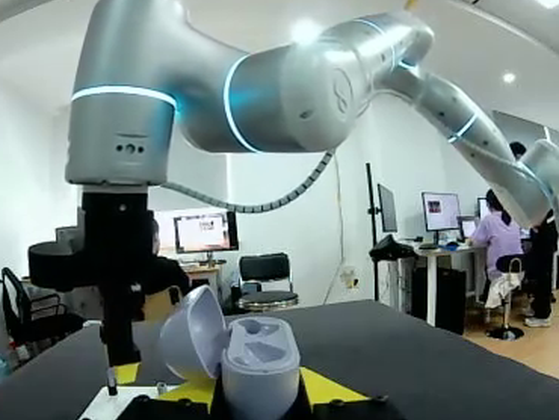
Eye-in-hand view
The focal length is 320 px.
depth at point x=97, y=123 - 21 centimeters
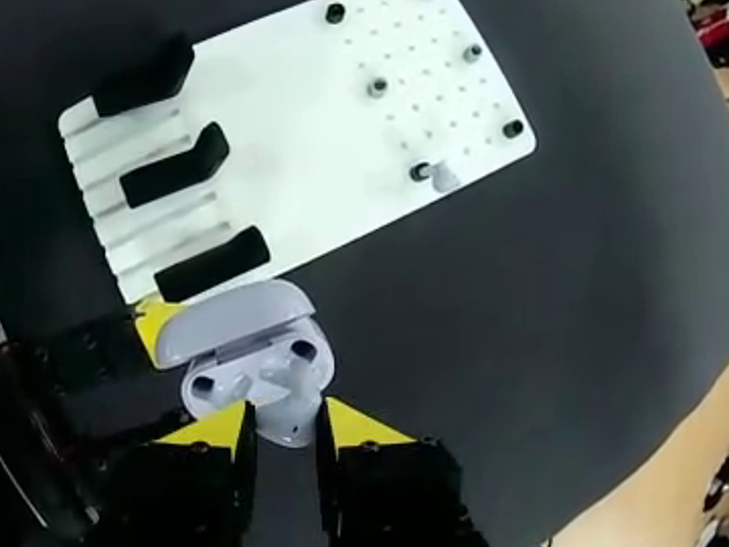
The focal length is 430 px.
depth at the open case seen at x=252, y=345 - 12 centimeters
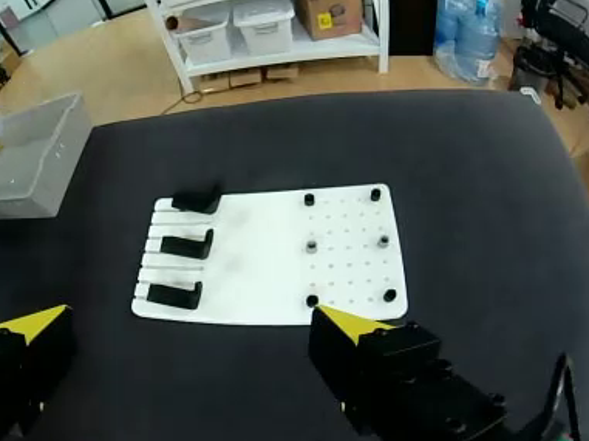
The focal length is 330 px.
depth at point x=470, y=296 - 31 centimeters
